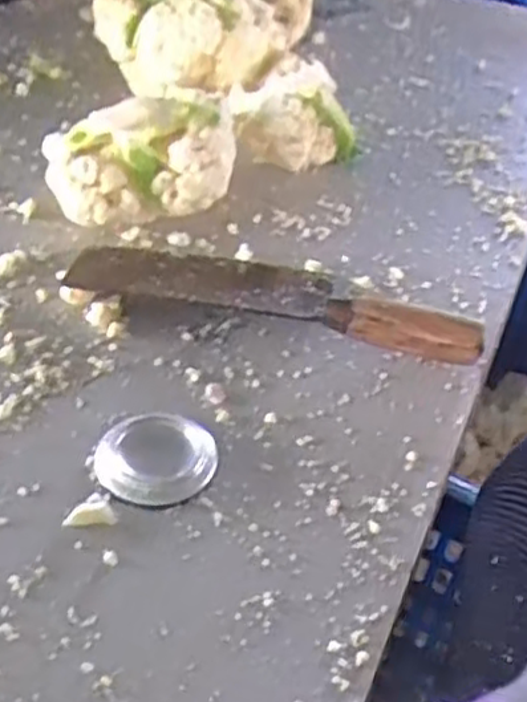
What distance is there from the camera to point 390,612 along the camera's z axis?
394 mm

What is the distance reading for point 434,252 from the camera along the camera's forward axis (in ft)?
2.057

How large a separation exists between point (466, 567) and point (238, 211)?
36.3cm

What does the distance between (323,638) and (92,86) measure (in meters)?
0.589

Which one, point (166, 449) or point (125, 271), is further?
point (125, 271)

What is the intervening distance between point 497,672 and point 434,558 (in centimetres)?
20.2

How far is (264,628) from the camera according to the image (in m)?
0.385

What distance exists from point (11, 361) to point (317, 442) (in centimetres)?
19.0

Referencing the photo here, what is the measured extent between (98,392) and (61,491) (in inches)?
3.03

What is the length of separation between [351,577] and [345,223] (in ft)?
1.029

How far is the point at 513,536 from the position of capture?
0.344 metres

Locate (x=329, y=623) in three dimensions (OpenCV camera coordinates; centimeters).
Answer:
(3.1, 12.8, 39.0)

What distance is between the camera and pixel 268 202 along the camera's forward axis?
66.6 cm

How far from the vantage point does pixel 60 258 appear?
1.950ft

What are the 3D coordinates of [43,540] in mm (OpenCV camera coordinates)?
(-108, 93, 413)

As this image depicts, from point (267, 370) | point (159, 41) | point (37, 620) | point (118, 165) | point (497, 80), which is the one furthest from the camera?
point (497, 80)

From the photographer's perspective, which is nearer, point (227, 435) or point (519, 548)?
point (519, 548)

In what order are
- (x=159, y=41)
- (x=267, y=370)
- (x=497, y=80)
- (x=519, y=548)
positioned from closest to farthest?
(x=519, y=548) → (x=267, y=370) → (x=159, y=41) → (x=497, y=80)

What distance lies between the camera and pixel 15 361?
0.509 meters

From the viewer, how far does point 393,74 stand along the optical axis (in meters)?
0.855

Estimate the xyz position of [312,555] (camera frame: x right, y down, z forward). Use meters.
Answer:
(0.025, 0.102, 0.418)

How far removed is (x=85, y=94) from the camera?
0.785 meters
